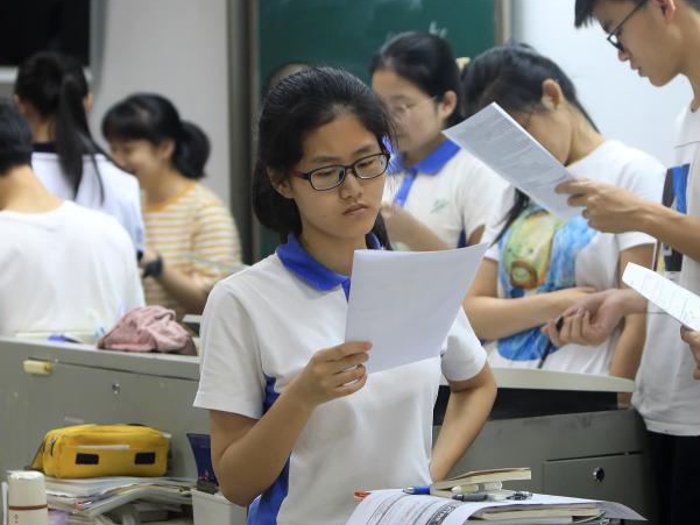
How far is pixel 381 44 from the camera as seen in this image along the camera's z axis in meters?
5.02

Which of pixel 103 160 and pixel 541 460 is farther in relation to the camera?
pixel 103 160

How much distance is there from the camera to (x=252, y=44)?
5.75 metres

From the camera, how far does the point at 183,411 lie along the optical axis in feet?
8.77

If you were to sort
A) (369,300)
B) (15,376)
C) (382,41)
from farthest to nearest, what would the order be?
(382,41)
(15,376)
(369,300)

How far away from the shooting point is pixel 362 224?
192 cm

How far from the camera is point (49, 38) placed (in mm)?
6176

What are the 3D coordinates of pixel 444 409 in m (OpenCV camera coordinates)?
(0.17, 0.27, 2.44)

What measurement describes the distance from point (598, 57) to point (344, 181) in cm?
238

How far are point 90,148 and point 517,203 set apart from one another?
1.65m

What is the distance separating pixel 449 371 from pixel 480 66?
43.0 inches

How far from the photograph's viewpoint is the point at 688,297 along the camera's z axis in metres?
2.17

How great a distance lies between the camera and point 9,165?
336 centimetres

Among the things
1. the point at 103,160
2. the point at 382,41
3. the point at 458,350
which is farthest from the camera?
the point at 382,41

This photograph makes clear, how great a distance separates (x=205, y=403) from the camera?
187cm

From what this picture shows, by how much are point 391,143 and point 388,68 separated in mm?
1413

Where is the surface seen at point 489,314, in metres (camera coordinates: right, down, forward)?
(0.30, 0.11, 2.85)

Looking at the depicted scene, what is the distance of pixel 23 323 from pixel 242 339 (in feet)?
5.26

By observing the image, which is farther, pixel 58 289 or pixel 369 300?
pixel 58 289

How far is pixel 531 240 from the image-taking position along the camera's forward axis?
2.88 metres

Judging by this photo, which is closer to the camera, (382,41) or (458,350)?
(458,350)

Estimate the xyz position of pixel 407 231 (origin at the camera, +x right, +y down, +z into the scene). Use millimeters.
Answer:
(134, -74, 3138)

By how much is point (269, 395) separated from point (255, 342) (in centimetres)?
8
